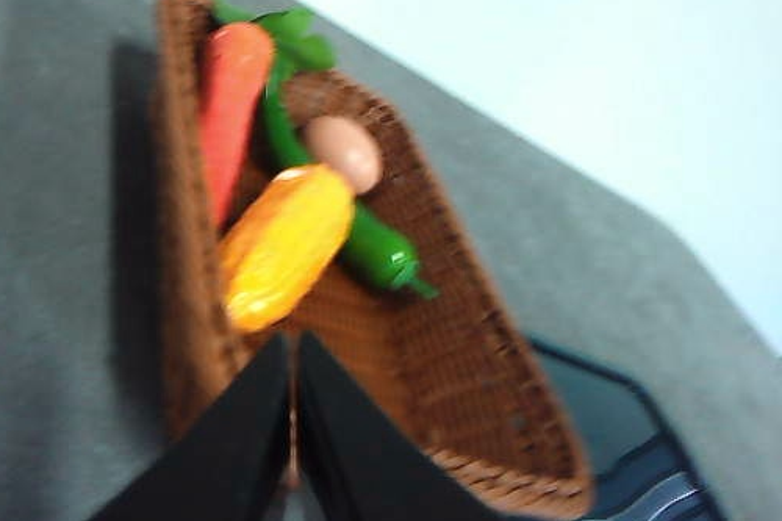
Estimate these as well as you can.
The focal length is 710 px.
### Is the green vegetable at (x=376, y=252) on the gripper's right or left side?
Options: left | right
right

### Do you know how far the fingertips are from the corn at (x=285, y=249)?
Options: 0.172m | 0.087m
0.172m

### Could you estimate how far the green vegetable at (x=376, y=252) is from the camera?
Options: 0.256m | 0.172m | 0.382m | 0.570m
0.382m

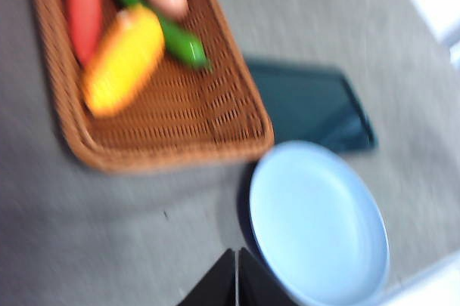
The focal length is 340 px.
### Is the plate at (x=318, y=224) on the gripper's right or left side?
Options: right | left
right

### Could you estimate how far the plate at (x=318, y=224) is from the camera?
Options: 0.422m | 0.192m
0.422m

